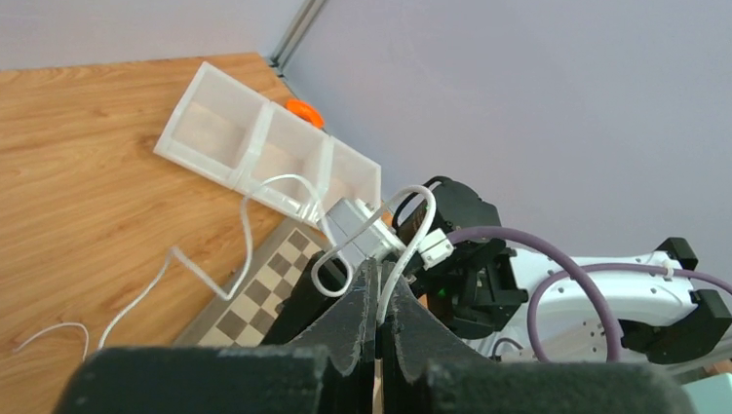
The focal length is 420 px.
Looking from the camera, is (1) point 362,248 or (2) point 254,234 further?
(2) point 254,234

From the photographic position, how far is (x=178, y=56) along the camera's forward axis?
776 millimetres

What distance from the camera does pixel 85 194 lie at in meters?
0.541

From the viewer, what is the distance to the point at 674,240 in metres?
0.423

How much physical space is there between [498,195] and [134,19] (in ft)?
2.308

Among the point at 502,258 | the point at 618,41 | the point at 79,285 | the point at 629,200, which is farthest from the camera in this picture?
the point at 629,200

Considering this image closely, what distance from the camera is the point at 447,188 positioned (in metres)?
0.312

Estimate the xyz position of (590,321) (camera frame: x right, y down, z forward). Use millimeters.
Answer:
(268, 137, 486)

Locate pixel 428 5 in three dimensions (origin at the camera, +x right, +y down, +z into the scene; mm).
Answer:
(119, -383, 804)

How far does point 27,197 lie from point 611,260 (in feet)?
2.110

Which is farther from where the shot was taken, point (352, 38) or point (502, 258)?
point (352, 38)

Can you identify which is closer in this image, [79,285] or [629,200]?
[79,285]

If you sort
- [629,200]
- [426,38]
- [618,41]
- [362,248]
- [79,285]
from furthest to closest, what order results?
[426,38], [629,200], [618,41], [79,285], [362,248]

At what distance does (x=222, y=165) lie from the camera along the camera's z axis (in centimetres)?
64.2

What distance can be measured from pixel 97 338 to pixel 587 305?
506mm

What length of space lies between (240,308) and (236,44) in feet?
1.857

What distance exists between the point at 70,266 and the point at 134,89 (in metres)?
0.321

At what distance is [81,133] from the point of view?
22.95 inches

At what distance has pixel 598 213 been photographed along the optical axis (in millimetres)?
780

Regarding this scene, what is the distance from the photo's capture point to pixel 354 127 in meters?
0.978

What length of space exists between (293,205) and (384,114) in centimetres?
35.0

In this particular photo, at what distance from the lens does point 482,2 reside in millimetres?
756

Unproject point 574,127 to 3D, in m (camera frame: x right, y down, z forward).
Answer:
(0.379, -0.145, 0.750)
